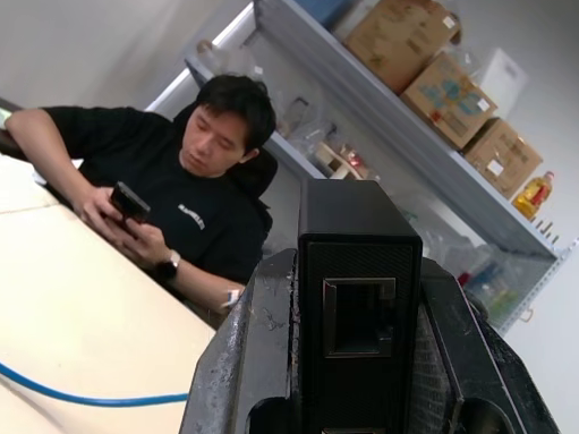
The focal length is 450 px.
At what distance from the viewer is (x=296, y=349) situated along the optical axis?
6.4 centimetres

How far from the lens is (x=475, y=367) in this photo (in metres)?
0.061

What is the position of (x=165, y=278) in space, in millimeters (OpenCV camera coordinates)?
(-252, 126, 915)

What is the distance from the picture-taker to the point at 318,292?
0.074 meters

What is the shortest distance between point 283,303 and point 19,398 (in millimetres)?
280

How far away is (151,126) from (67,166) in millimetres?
258

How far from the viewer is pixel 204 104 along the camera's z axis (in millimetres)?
1019

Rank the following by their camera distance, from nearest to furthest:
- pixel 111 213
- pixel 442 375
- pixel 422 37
pixel 442 375 < pixel 111 213 < pixel 422 37

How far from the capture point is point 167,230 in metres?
1.000

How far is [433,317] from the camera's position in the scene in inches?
2.78

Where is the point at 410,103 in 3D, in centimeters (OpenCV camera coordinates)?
(41.8, -39.1, 154.6)

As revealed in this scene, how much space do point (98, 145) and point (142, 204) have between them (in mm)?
280

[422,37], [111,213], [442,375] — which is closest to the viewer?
[442,375]

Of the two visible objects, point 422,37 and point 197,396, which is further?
point 422,37

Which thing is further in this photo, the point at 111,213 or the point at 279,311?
the point at 111,213

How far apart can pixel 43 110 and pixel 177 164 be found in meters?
0.297

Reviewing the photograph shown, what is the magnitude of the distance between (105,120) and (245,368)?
1075mm

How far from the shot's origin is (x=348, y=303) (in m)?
0.074

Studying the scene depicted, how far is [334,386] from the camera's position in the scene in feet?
0.248

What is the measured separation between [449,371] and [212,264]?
100.9 cm

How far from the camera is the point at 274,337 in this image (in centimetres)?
6.7

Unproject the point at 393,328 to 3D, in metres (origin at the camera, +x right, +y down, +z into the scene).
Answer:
(0.018, 0.019, 0.074)

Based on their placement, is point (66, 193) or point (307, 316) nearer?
point (307, 316)
